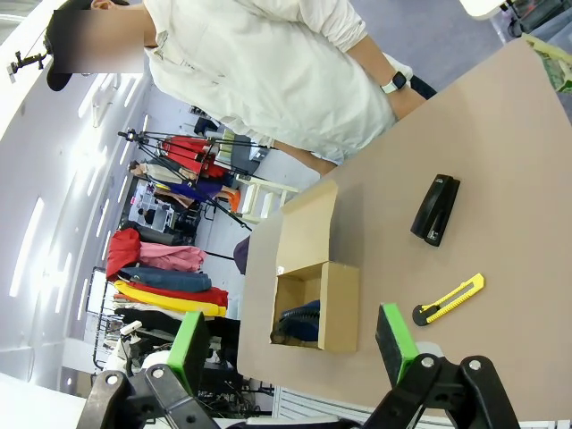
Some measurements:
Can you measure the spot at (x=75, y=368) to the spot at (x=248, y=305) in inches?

Roughly 235.5 inches

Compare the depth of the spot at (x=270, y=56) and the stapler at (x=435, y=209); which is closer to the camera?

The stapler at (x=435, y=209)

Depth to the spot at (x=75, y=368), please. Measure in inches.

Roughly 192.0 inches

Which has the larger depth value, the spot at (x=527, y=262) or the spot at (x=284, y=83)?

The spot at (x=284, y=83)

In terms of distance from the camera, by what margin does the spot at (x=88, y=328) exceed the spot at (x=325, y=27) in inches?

Roughly 184.6 inches

